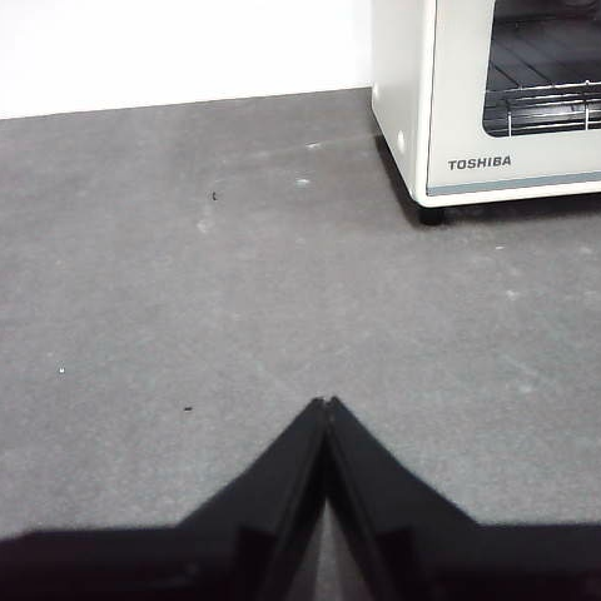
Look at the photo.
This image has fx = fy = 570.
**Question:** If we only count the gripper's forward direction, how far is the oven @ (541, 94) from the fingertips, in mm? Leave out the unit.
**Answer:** 262

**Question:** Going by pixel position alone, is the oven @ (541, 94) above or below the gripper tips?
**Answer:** above

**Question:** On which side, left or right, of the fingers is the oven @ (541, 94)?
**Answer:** right

